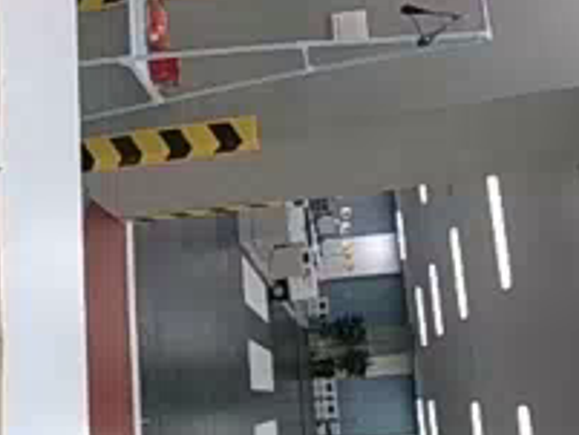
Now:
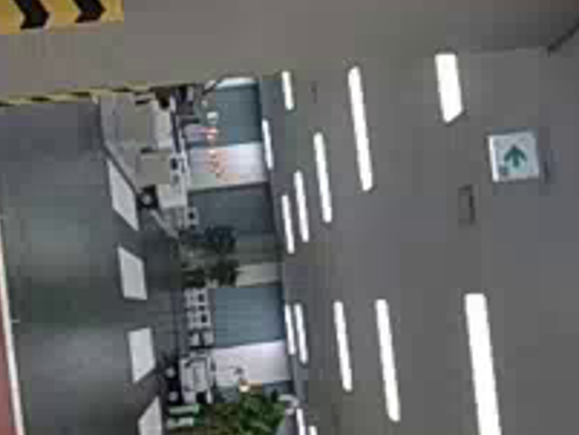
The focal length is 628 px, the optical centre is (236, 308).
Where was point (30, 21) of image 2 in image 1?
[174, 153]
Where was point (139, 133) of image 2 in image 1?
[273, 231]
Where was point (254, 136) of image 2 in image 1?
[388, 227]
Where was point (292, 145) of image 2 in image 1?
[427, 237]
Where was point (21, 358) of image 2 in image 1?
out of view
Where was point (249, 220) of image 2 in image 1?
[381, 310]
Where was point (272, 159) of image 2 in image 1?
[405, 251]
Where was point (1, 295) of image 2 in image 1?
[134, 394]
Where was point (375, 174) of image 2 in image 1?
[515, 274]
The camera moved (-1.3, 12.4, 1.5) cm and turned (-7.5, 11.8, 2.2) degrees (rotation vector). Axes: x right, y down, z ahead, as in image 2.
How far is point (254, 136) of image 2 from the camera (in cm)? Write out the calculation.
Same point in image 1: (388, 227)
Lens distortion: small
Without the rotation = (388, 227) rotated by (7.5, -11.8, -2.2) degrees = (253, 141)
Shift in y = 141 - 136 = 5 px, too small to triangulate
Estimated depth ≈ 1019.4 cm
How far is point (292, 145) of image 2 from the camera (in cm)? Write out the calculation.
Same point in image 1: (427, 237)
Lens distortion: small
Without the rotation = (427, 237) rotated by (7.5, -11.8, -2.2) degrees = (291, 152)
Shift in y = 152 - 145 = 7 px, too small to triangulate
Estimated depth ≈ 963.7 cm
